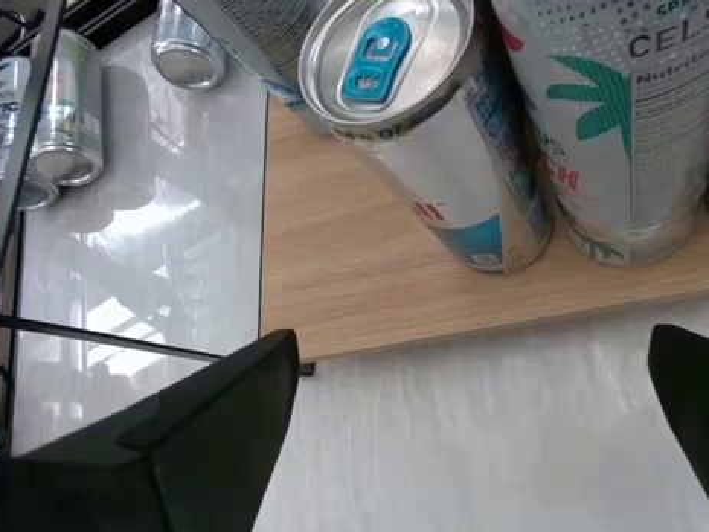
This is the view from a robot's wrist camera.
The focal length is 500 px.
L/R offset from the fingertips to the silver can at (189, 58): 20.8cm left
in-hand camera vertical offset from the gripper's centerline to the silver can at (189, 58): 8.2cm up
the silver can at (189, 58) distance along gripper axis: 34.8cm
